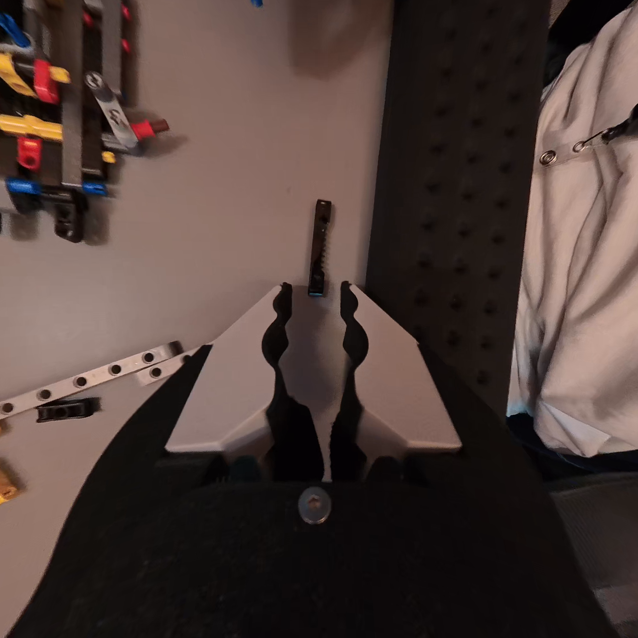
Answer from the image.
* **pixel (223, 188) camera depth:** 0.15 m
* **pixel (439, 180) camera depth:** 0.15 m
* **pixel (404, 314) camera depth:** 0.15 m
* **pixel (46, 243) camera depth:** 0.13 m
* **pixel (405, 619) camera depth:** 0.04 m
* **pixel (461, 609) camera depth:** 0.04 m
